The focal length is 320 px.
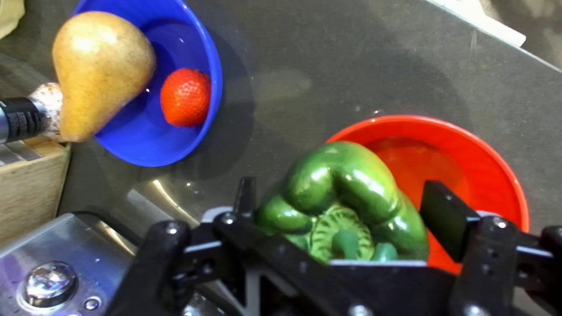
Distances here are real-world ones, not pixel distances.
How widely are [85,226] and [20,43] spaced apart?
20.0 cm

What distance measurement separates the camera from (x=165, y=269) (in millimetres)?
91

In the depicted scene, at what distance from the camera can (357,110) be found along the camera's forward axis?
0.787ft

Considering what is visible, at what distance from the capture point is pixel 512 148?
8.46 inches

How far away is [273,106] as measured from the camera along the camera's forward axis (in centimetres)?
26.0

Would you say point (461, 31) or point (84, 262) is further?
point (84, 262)

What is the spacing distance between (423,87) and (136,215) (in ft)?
0.985

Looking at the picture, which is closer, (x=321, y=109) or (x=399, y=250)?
(x=399, y=250)

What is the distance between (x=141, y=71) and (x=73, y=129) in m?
0.066

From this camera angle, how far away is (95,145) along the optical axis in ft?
1.092

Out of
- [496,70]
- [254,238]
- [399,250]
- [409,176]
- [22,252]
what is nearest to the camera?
[254,238]

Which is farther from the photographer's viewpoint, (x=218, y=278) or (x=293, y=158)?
(x=293, y=158)

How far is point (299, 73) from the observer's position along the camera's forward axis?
0.246 m

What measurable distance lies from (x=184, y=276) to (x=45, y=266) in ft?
0.718

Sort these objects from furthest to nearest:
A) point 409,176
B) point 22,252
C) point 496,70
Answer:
point 22,252
point 409,176
point 496,70

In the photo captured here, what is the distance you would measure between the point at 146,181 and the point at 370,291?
291mm

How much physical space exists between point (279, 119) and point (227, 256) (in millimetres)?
166

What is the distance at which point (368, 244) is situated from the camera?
0.136 metres

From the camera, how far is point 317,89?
24.5 cm

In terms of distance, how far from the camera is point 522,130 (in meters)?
0.210

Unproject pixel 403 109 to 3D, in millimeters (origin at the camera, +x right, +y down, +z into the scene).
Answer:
(87, -35, 230)

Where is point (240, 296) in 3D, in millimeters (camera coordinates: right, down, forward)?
(-13, 45, 104)

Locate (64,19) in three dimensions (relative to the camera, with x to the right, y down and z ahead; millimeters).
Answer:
(-204, -131, 303)
